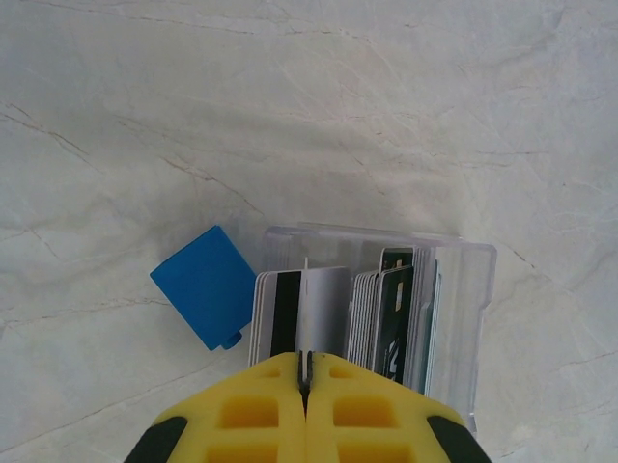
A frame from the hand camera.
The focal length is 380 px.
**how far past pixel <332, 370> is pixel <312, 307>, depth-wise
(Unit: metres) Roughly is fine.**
Approximately 0.05 meters.

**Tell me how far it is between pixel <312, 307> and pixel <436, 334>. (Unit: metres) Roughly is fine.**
Approximately 0.10 meters.

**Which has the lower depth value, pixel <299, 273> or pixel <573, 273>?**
Pixel <299, 273>.

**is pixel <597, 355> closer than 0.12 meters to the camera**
No.

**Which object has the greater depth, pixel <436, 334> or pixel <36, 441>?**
Pixel <436, 334>.

